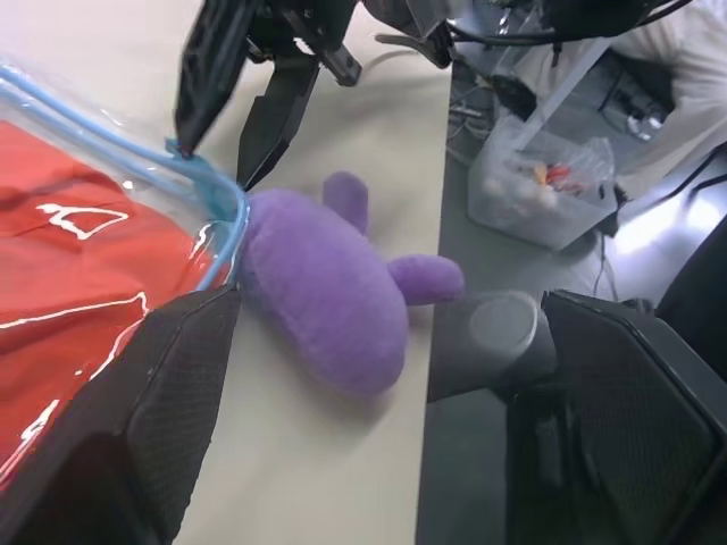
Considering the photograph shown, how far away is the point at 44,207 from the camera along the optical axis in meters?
0.180

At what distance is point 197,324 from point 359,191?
0.622ft

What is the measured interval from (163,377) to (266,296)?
0.128 metres

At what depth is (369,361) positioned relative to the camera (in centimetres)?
18.4

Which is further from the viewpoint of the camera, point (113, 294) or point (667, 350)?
point (113, 294)

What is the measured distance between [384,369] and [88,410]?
5.44 inches

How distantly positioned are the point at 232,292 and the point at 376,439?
0.482 feet

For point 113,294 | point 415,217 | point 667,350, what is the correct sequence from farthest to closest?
point 415,217 → point 113,294 → point 667,350

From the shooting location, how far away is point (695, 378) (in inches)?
2.50

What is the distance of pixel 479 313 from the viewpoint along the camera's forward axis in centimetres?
38.9

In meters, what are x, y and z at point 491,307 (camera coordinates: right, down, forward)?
(0.110, 0.028, 0.387)

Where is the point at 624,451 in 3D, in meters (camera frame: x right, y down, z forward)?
(0.042, 0.029, 0.072)

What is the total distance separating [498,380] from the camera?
0.407 m

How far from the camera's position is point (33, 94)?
228mm

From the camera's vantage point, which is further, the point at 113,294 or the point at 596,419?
the point at 113,294

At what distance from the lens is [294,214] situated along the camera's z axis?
197 millimetres

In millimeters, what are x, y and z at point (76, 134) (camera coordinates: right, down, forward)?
(-144, -71, 225)

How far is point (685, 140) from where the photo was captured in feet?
4.004

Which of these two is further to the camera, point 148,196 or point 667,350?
point 148,196

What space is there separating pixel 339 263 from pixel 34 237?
11.7cm

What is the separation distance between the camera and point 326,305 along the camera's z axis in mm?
185

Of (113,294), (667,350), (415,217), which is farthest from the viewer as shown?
(415,217)

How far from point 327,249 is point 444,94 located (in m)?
0.278
